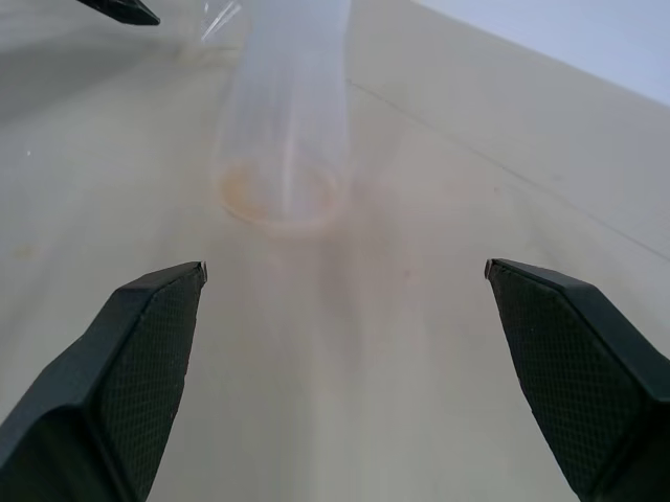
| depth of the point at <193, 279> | 3.6 inches |
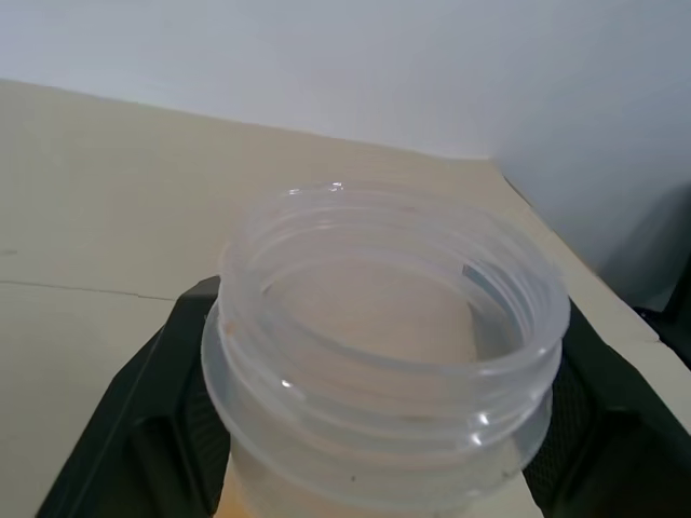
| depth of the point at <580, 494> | 2.6 inches |
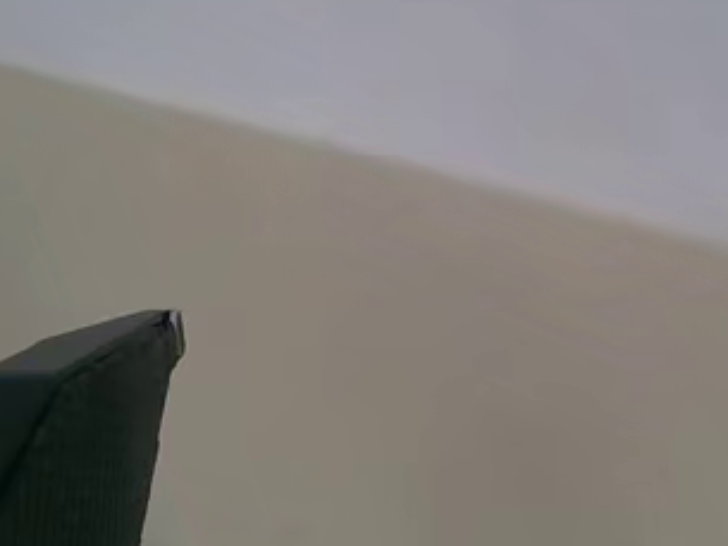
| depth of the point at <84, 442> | 3.1 inches |
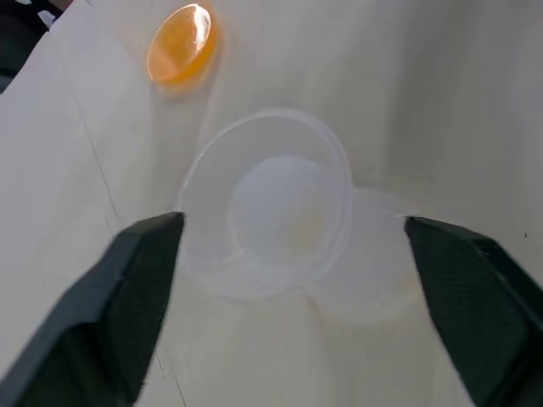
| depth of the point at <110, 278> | 2.4 inches |
